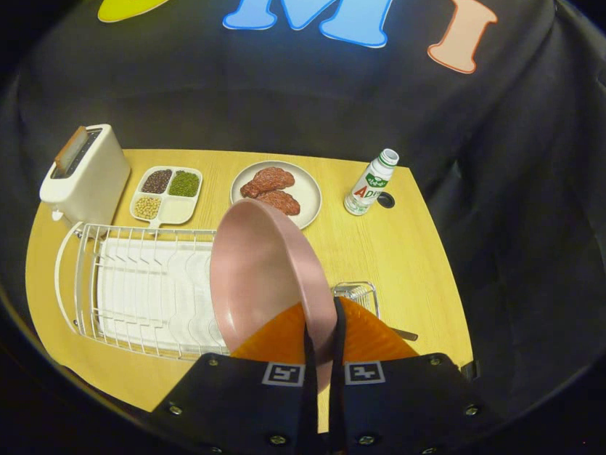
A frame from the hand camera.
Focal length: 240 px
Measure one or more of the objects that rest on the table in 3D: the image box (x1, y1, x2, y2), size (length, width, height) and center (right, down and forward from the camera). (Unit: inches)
1. white bottle: [344, 148, 398, 216], [1.9, 1.8, 7.7], [5.2, -3.4, 19.0] in

